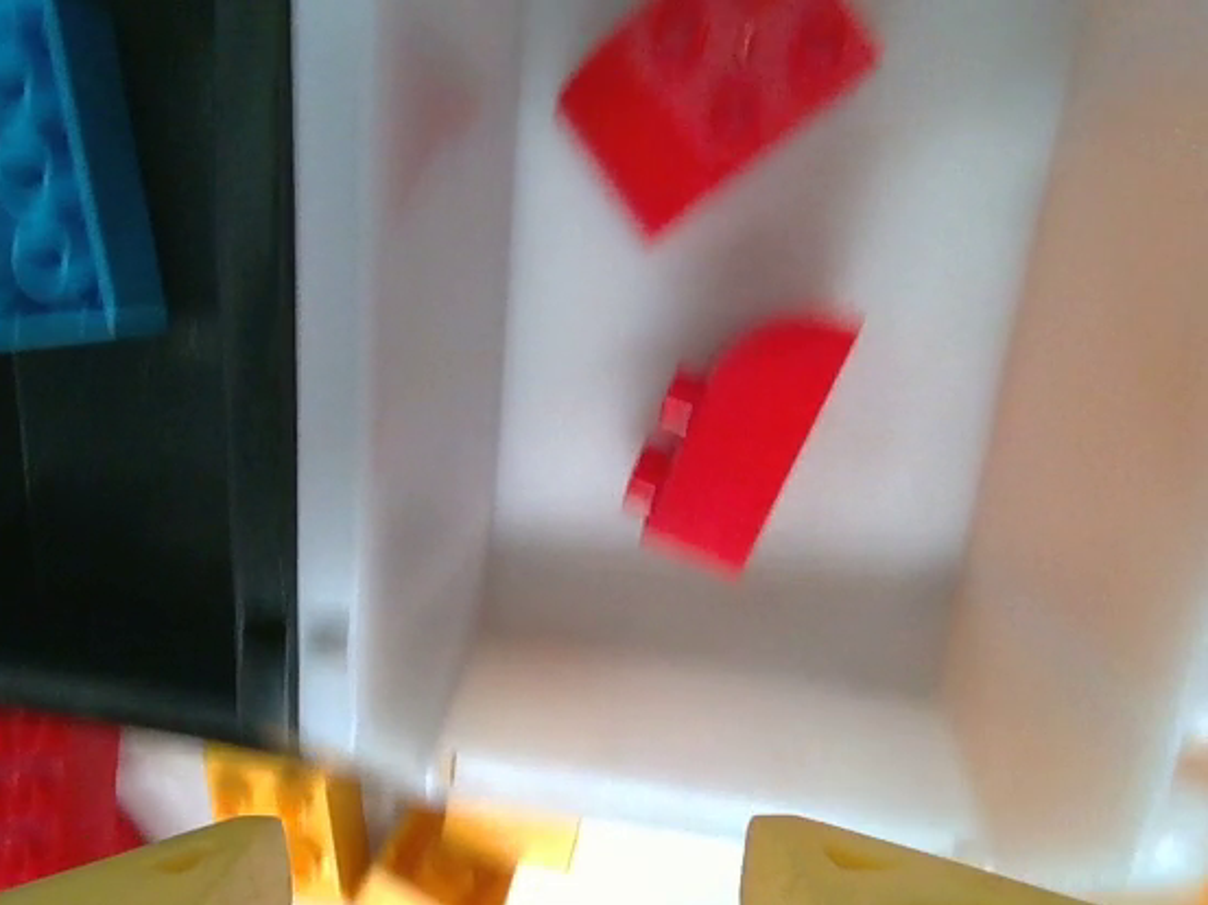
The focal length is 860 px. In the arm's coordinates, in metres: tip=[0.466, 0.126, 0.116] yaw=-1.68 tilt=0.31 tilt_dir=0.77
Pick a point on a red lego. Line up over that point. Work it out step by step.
Red lego: at (735, 425)
Going straight down, the gripper lands at: (625, 577)
Offset right in the picture ≈ 0.022 m
Offset up in the picture ≈ 0.039 m
Picture right, in the arm's axes = (cos(yaw), sin(yaw)) = (cos(-1.68), sin(-1.68)) = (-0.109, -0.994)
Picture up, in the arm's axes = (-sin(yaw), cos(yaw)) = (0.994, -0.109)
Move = offset right * picture right + offset up * picture up = 0.022 * (-0.109, -0.994) + 0.039 * (0.994, -0.109) = (0.036, -0.026) m
Target = tip + move = (0.466, 0.126) + (0.036, -0.026) = (0.502, 0.100) m
Length of the move = sqrt(0.036^2 + (-0.026)^2) = 0.044 m
Lined up to begin with (within 0.02 m)? 0.044 >= 0.02, so no
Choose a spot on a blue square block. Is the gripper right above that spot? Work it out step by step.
Blue square block: at (20, 75)
Going straight down, the gripper lands at: (625, 577)
Offset right in the picture ≈ -0.119 m
Offset up in the picture ≈ 0.104 m
Picture right, in the arm's axes = (cos(yaw), sin(yaw)) = (cos(-1.68), sin(-1.68)) = (-0.109, -0.994)
Picture up, in the arm's axes = (-sin(yaw), cos(yaw)) = (0.994, -0.109)
Move = offset right * picture right + offset up * picture up = -0.119 * (-0.109, -0.994) + 0.104 * (0.994, -0.109) = (0.116, 0.107) m
Target = tip + move = (0.466, 0.126) + (0.116, 0.107) = (0.582, 0.233) m
Length of the move = sqrt(0.116^2 + 0.107^2) = 0.158 m
Lined up (within 0.02 m)? 0.158 >= 0.02, so no
